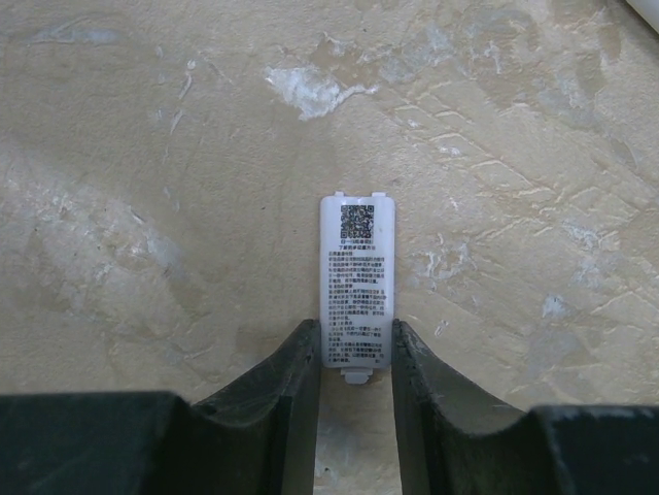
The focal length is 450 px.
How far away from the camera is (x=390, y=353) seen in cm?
14.7

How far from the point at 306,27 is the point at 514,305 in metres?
0.114

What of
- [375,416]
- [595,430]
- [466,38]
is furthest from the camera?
[375,416]

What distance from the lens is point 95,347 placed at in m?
0.154

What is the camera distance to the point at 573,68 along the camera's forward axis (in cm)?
13.9

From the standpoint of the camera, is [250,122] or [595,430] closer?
[595,430]

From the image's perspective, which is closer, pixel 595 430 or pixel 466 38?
pixel 595 430

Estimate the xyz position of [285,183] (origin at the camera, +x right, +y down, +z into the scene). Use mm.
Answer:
(-14, -21, 145)

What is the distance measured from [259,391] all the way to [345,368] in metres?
0.070

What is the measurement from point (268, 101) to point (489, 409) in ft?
0.361

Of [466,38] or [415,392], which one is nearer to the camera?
[415,392]

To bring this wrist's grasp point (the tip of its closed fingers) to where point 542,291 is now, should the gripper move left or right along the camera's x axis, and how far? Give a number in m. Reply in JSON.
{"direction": "right", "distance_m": 0.065}

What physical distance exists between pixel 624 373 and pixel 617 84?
103mm

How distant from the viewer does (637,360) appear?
0.156 metres

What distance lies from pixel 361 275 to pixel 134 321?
77 mm

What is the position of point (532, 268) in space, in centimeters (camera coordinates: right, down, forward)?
(7.1, 0.7, 15.0)

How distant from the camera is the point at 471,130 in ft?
0.468

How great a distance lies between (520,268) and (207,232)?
106 mm

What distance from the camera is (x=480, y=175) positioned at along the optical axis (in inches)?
5.70

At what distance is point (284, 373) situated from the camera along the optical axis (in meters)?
0.095

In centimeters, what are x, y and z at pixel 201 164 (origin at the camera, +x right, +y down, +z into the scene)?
(-4.0, -2.6, 14.4)

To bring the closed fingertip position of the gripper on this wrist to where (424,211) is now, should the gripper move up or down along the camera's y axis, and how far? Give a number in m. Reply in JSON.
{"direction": "up", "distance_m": 0.040}

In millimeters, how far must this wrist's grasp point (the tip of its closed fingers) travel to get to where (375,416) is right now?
35

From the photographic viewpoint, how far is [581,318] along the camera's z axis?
6.02 inches

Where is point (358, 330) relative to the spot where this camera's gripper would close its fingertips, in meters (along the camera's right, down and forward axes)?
(0.000, -0.001, 0.000)

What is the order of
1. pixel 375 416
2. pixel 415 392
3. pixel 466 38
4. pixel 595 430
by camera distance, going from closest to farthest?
1. pixel 595 430
2. pixel 415 392
3. pixel 466 38
4. pixel 375 416

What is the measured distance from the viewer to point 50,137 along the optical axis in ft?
0.469
